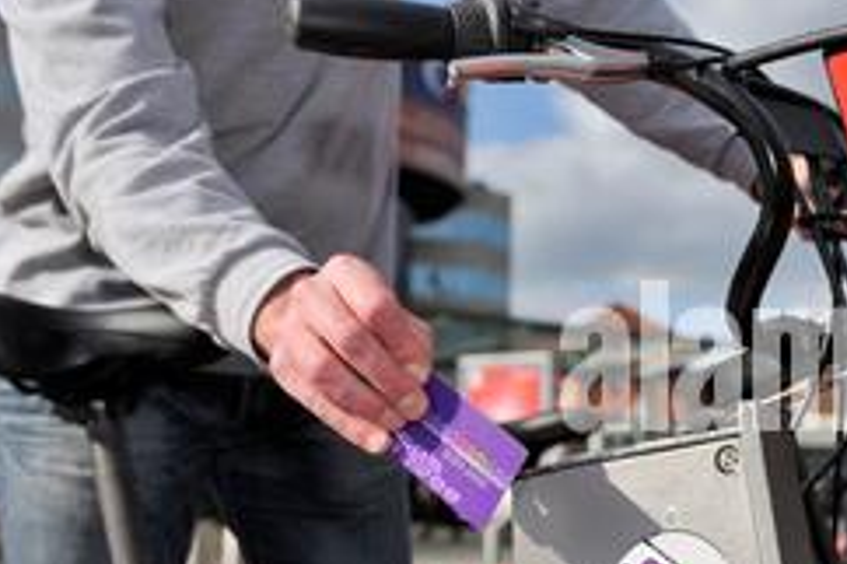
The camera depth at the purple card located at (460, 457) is 1.39 m.
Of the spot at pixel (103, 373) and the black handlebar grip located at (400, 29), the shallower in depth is the black handlebar grip located at (400, 29).
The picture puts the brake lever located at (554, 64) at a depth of 1.39 m.
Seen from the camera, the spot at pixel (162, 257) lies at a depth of 1.50 m.
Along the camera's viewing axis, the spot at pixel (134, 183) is 1.54 m out.
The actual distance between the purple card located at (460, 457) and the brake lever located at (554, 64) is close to 0.22 m.
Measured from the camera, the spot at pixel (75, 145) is 1.58 m away.
